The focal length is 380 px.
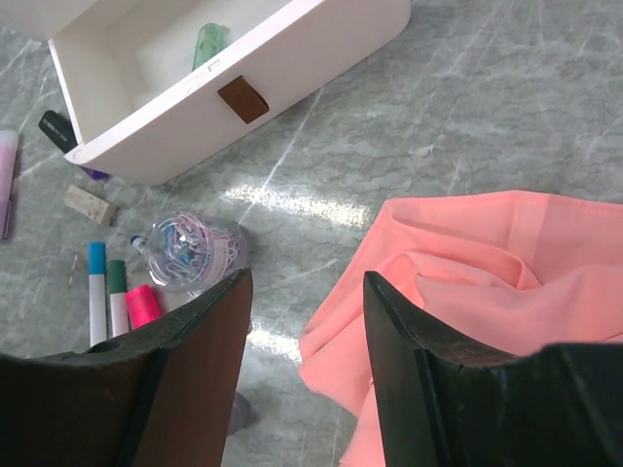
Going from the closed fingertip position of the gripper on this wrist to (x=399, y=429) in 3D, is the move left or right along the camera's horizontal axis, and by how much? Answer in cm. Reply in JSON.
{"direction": "right", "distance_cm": 2.2}

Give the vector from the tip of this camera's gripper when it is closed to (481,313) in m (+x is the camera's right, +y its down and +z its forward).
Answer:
(0.089, 0.024, 0.048)

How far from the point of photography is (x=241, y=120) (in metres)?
0.297

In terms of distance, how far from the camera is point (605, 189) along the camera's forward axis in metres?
0.233

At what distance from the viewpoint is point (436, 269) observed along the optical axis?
23.3 centimetres

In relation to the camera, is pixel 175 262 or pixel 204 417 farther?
pixel 175 262

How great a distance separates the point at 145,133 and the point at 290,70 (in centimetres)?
11.1

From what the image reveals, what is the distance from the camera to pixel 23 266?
389 millimetres

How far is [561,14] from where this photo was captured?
0.251 metres

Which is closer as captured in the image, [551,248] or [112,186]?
[551,248]

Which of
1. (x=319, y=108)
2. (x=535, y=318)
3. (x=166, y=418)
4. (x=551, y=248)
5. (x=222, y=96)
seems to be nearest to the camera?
(x=166, y=418)

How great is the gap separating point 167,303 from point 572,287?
295 mm

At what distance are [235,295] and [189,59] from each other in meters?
0.298

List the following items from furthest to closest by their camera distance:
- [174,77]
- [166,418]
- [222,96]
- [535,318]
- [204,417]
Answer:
[174,77] → [222,96] → [535,318] → [204,417] → [166,418]

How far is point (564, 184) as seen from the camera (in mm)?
240

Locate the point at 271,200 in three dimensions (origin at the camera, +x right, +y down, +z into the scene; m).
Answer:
(-0.038, -0.024, 0.305)

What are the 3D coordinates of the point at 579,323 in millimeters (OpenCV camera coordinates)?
(139, 49, 201)

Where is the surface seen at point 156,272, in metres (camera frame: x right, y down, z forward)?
(-0.115, 0.029, 0.269)

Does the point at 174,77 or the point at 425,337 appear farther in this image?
the point at 174,77

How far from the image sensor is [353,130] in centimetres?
28.9

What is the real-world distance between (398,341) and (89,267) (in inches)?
13.75

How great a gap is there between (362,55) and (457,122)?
87 millimetres

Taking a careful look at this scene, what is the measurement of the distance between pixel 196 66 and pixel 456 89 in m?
0.214

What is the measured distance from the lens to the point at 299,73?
27.5 cm

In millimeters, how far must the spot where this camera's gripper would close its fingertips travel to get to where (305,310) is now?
143

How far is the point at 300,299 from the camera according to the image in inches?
11.36

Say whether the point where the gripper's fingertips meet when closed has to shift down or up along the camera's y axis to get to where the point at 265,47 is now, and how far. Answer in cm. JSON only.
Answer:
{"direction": "up", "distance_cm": 13.4}
